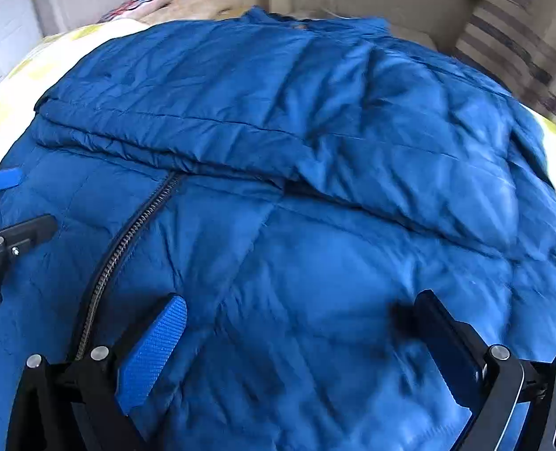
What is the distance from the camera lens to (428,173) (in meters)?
0.103

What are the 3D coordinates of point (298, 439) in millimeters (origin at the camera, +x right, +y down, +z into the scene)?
(6, 80, 79)

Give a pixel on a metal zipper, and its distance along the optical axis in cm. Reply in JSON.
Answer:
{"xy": [131, 237], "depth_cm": 12.5}

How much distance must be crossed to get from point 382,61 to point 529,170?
11.0 cm

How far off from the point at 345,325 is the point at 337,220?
0.046 meters

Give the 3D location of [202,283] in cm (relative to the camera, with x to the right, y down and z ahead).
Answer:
(-3.3, 2.5, 11.3)

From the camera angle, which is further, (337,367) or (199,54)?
(199,54)

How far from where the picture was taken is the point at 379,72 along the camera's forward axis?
0.126 metres

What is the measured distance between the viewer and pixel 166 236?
0.411 feet

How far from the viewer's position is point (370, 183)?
10.9cm

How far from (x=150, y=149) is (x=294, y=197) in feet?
0.290

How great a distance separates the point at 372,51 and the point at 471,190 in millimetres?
106

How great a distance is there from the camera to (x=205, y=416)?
0.088 meters

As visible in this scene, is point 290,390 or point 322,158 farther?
point 322,158

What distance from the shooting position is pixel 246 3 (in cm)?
79.3

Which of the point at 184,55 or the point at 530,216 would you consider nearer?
the point at 530,216

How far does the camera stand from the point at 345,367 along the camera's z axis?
0.092m

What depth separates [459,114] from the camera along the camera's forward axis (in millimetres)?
109
